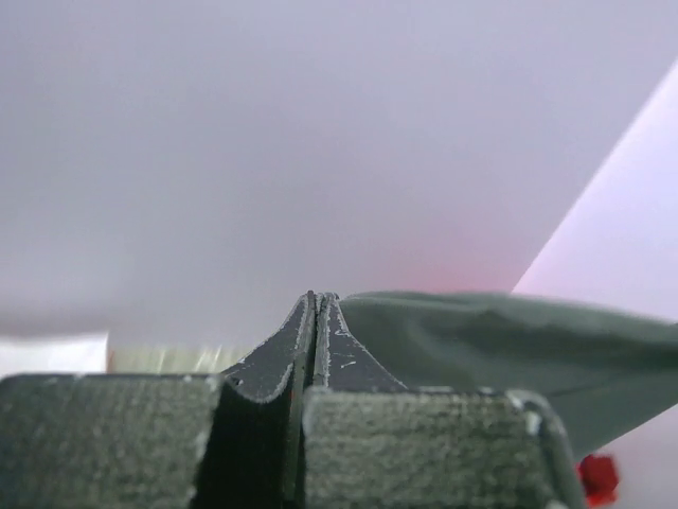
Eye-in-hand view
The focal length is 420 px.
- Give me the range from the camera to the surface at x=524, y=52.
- 69.3 cm
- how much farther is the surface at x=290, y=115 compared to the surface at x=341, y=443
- 59.0 cm
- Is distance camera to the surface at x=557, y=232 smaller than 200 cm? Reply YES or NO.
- YES
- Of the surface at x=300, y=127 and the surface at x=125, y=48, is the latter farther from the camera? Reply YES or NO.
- NO
